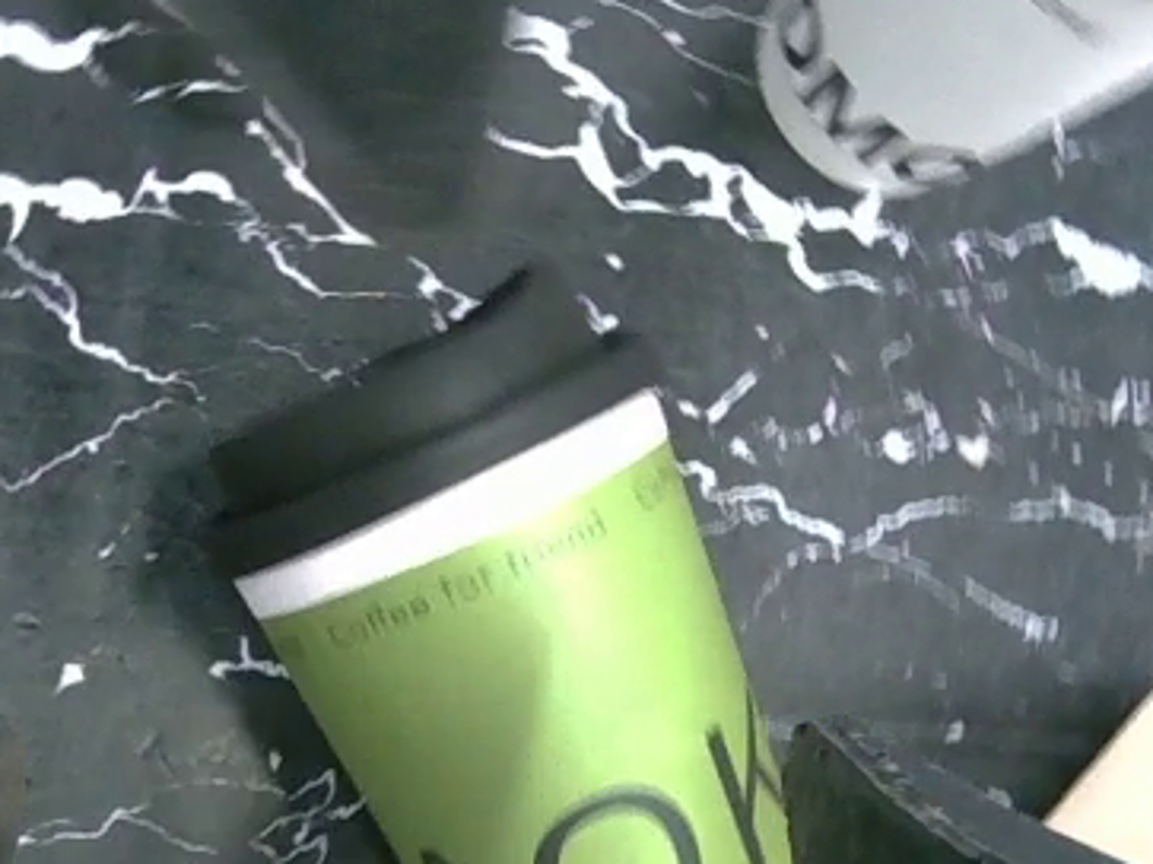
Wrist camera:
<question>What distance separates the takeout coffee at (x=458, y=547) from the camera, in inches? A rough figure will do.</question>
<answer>Close to 8 inches.</answer>
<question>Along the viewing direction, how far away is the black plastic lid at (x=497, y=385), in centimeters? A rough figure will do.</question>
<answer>21 centimeters.</answer>
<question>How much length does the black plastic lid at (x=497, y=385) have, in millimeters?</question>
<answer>I'd say 68 millimeters.</answer>
